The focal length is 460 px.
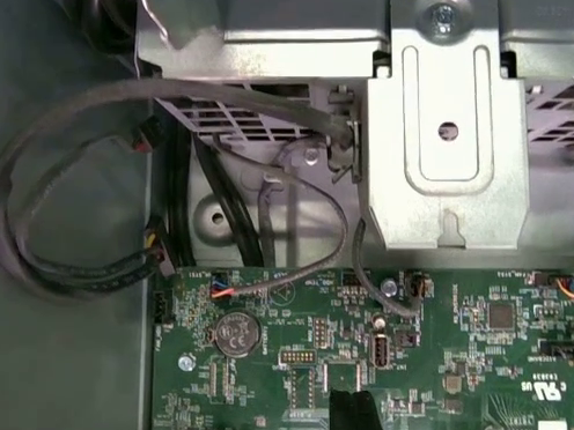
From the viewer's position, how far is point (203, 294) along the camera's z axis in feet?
0.72

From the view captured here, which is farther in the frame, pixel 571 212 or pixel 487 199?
pixel 571 212

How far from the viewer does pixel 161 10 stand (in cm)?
9.2

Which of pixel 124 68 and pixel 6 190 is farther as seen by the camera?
pixel 124 68

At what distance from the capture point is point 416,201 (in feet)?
0.44

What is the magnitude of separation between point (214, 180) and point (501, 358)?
0.16m

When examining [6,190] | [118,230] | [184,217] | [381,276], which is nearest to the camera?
[6,190]

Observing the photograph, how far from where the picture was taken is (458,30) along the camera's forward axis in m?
0.14

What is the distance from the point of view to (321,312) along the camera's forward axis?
8.43 inches

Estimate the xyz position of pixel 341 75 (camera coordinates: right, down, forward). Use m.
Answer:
(0.017, -0.043, 0.141)

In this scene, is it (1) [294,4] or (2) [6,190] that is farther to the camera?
(1) [294,4]

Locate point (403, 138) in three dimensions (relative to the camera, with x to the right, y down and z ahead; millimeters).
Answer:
(35, -23, 136)

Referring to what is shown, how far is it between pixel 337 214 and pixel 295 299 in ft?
0.16

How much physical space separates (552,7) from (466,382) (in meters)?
0.16

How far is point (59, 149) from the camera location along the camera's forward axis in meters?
0.14

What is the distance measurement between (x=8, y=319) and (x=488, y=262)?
19.8 cm

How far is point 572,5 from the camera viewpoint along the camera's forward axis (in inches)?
5.26

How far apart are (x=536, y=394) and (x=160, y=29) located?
21.5 cm

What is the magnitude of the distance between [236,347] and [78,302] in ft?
0.25

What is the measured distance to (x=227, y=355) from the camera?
21.0 centimetres

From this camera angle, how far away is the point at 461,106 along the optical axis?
0.442 feet

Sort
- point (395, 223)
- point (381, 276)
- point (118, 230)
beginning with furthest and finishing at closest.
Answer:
point (381, 276) → point (118, 230) → point (395, 223)

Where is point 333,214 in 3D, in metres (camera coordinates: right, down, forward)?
(0.024, 0.000, 0.230)
